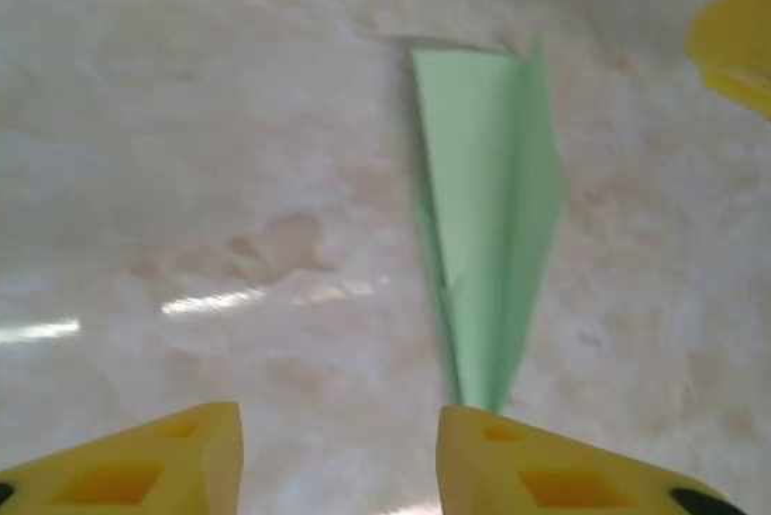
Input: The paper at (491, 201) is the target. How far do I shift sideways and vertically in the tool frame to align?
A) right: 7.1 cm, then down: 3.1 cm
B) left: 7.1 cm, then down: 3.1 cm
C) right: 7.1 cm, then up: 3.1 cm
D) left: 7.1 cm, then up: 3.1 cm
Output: A)
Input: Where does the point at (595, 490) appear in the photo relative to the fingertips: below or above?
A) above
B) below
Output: B)
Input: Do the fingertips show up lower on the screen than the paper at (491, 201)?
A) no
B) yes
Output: B)
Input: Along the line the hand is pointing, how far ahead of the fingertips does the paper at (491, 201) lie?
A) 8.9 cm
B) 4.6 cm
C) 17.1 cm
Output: C)
